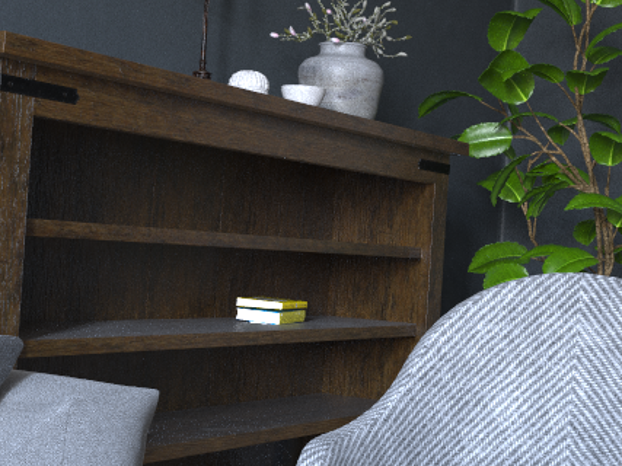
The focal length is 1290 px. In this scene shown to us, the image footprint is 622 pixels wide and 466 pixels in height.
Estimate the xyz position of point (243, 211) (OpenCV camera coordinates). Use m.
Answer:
(-0.19, -0.06, 3.66)

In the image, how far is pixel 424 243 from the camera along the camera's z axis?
383 centimetres

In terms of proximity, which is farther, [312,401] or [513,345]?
[312,401]

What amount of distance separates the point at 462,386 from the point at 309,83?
6.15 ft

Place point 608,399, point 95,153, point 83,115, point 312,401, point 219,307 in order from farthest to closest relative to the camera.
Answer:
point 312,401 > point 219,307 > point 95,153 > point 83,115 > point 608,399

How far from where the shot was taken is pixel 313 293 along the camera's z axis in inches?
157

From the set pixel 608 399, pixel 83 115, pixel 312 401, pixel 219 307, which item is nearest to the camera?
pixel 608 399

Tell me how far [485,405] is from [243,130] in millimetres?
1299

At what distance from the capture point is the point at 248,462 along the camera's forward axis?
3.74 m

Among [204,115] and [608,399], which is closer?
[608,399]

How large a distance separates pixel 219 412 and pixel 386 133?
87 centimetres

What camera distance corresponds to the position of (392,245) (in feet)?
12.1

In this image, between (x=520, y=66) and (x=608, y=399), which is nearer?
(x=608, y=399)

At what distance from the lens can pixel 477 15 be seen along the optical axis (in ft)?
16.4

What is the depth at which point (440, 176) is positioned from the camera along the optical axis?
3.85 metres

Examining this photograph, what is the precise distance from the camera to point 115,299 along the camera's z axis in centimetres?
321

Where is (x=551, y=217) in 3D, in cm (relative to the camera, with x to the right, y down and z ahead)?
(97, -6, 516)

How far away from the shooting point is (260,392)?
3770 mm

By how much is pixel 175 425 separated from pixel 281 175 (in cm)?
95

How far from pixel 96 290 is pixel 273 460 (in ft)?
3.17

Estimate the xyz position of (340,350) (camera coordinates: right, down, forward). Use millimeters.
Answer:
(92, 367, 4037)

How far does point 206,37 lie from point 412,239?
3.23 ft

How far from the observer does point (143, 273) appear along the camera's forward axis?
3297mm
